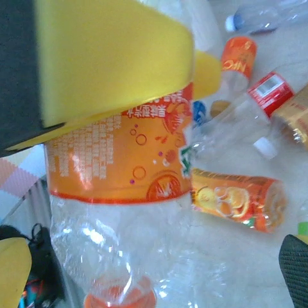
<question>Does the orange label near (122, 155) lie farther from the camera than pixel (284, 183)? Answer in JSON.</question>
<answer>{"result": false}</answer>
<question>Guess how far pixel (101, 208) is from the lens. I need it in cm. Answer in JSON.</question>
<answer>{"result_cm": 8.3}</answer>
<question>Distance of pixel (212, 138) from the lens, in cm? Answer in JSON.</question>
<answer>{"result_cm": 42.6}</answer>
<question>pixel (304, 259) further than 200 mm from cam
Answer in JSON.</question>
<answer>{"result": false}</answer>
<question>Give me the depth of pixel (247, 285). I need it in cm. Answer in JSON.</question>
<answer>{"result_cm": 29.2}</answer>
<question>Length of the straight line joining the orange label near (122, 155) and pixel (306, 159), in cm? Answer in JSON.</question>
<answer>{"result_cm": 32.6}</answer>
